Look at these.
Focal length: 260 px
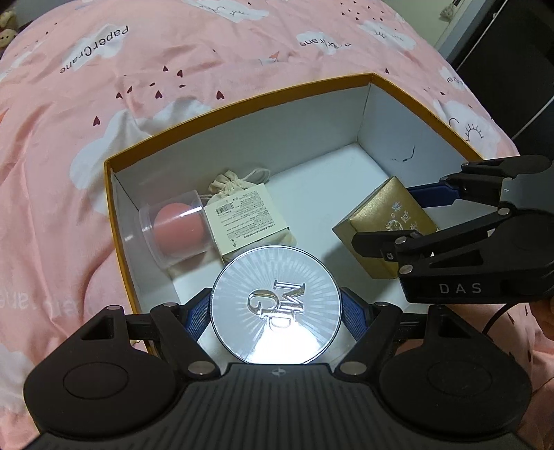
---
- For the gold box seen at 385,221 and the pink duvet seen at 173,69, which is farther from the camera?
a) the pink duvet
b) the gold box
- a
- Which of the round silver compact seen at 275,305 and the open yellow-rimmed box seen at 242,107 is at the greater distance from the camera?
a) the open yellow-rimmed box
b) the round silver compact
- a
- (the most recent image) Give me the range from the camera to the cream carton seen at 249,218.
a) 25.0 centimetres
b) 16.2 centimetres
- a
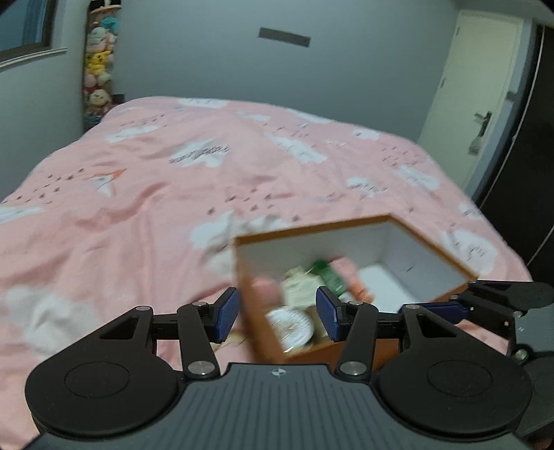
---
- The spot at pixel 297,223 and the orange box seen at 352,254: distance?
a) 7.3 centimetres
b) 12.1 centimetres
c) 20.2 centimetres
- b
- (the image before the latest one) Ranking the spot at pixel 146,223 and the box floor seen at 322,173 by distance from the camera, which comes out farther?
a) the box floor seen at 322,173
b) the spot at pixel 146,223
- a
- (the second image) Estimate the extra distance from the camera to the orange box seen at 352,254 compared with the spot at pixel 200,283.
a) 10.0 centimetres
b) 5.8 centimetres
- a
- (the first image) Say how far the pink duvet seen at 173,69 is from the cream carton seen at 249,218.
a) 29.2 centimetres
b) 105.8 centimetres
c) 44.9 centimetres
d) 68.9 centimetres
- a
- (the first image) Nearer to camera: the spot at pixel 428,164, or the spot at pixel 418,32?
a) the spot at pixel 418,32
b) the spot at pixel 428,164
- b
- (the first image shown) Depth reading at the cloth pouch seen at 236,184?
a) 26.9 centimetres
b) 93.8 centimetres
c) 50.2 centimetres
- a
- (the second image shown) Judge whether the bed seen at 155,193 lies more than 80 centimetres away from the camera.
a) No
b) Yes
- a
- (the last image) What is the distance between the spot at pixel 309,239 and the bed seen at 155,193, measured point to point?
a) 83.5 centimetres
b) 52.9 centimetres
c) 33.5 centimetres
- c
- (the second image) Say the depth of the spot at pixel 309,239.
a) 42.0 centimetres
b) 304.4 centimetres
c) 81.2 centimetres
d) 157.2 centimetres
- a
